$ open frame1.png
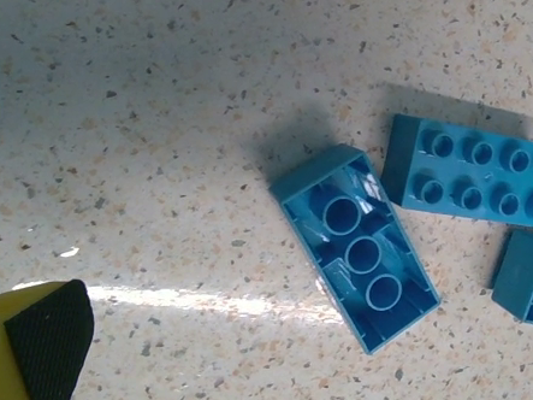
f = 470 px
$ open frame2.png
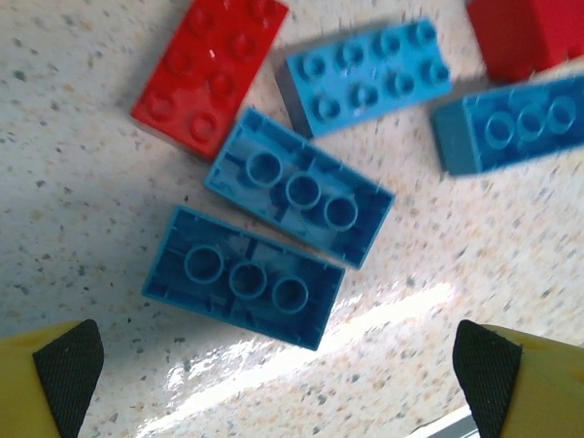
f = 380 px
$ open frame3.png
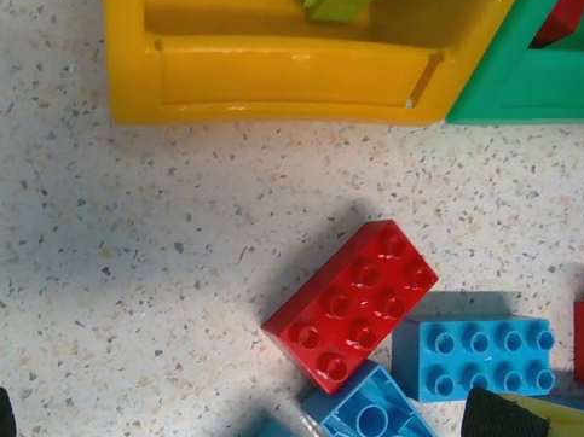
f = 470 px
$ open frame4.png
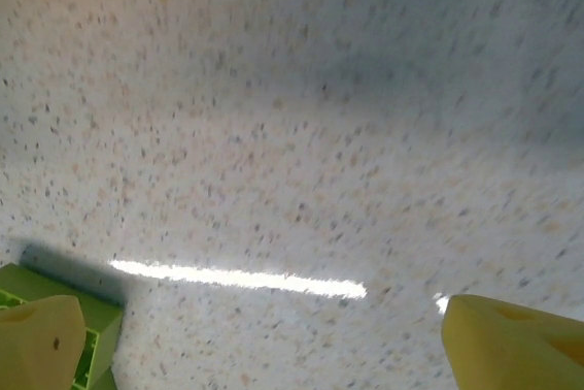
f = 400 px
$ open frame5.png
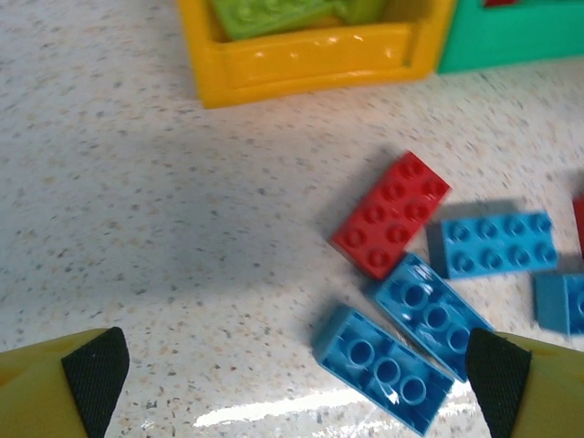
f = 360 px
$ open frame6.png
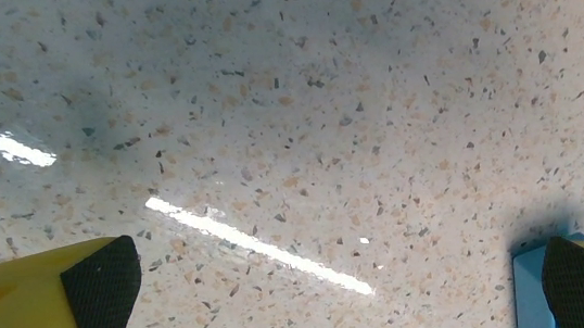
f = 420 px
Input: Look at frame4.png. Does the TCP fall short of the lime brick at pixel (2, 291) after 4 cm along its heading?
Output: yes
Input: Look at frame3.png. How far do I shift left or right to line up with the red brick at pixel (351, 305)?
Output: Looks like 4.0 cm to the right.
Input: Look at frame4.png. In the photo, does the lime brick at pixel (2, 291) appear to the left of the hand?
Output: yes
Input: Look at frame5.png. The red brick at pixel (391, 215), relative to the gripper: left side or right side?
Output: Pretty sure it's right.
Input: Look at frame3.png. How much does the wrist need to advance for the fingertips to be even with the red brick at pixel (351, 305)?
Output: About 7.5 cm along the axis.
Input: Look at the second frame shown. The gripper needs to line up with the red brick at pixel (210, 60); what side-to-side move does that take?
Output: That's 2.5 cm to the left.
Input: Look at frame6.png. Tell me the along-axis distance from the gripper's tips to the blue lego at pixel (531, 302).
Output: 4.3 cm in the pointing direction.
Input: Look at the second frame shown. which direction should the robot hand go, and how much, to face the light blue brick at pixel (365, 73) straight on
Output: Jog 3.3 cm to the right and 5.2 cm up.
